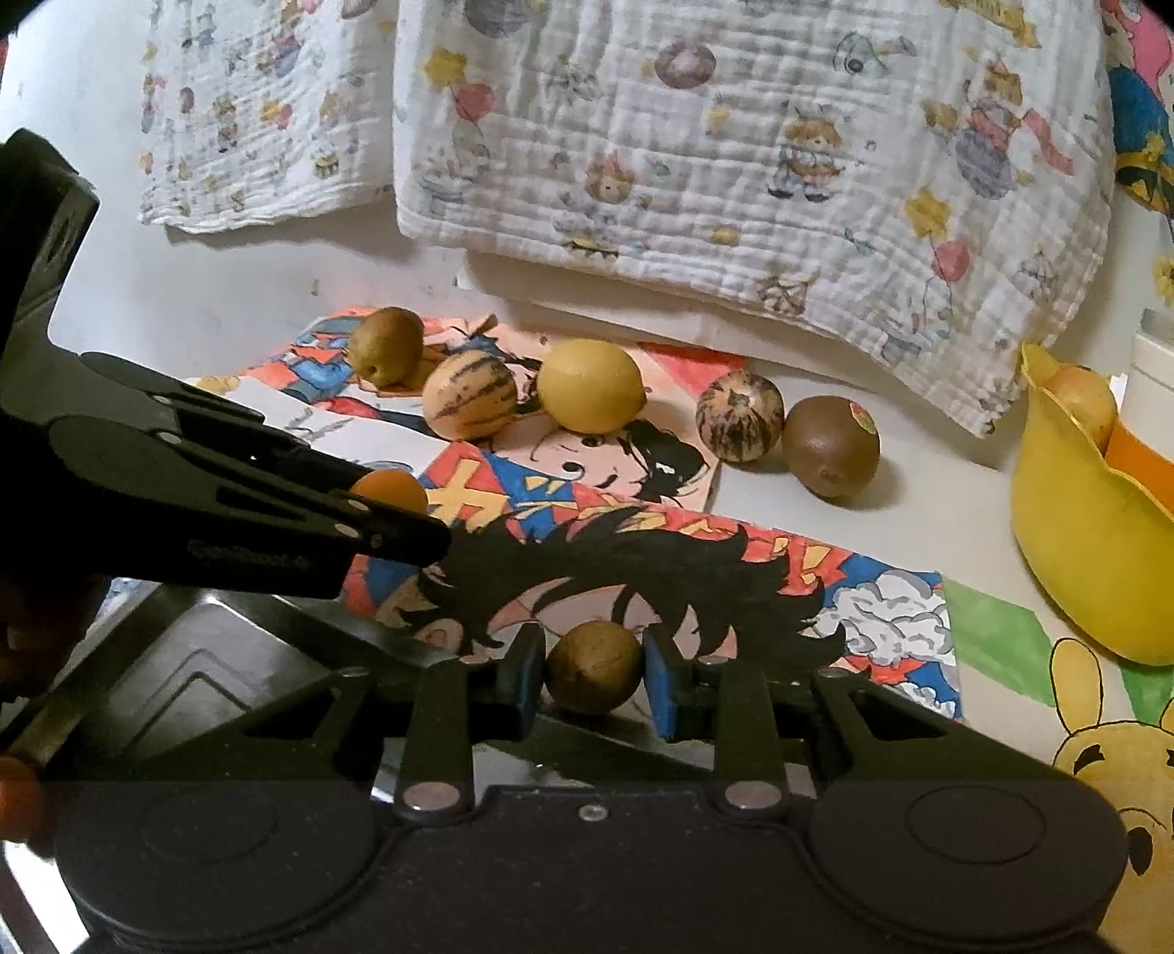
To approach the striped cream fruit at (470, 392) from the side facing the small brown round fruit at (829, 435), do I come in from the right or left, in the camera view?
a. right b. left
a
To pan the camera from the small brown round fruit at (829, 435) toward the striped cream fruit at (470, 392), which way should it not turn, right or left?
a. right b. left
a
